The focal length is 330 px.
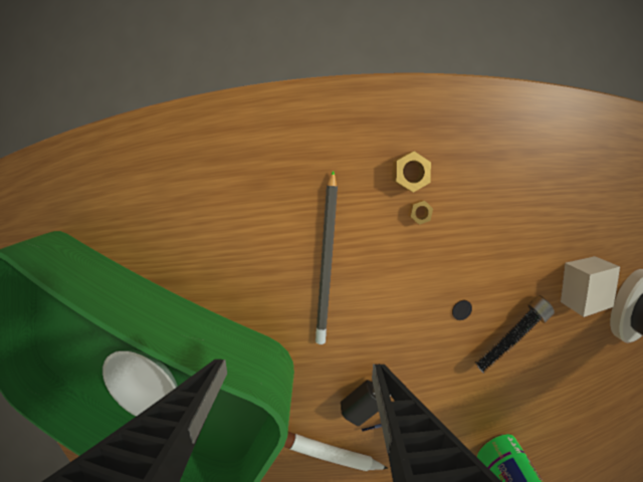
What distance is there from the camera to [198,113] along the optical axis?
228 millimetres

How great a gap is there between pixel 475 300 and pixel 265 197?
0.197m

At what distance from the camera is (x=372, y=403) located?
25.7cm

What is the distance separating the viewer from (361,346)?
0.893ft

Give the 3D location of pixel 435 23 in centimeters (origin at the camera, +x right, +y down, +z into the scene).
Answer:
(43.1, -82.2, 101.2)

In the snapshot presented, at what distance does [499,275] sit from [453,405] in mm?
143

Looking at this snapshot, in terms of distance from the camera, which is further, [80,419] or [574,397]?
[574,397]

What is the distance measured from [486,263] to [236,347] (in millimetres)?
214

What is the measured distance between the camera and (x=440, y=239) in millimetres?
252

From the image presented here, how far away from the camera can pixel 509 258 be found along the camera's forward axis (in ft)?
0.840

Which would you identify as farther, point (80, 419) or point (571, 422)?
point (571, 422)

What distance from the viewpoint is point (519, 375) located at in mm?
285

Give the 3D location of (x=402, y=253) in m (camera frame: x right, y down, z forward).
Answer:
(0.063, 0.010, 0.254)

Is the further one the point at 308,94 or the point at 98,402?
the point at 98,402

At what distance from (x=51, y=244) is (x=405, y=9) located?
129.1 cm

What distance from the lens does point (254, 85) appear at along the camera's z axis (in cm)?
22.4

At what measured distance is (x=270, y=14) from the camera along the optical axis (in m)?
1.004
